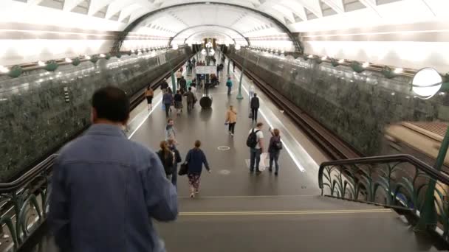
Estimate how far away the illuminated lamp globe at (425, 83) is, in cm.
296.7
